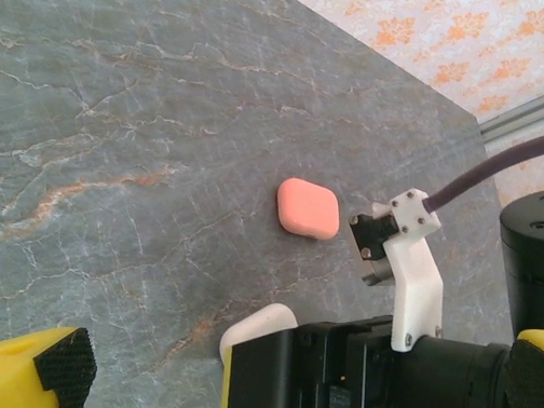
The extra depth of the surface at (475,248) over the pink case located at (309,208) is 0.22 m.
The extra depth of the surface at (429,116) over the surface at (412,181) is 0.09 m.
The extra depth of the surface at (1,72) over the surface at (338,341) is 0.04 m.
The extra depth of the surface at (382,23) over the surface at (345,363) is 0.30 m.
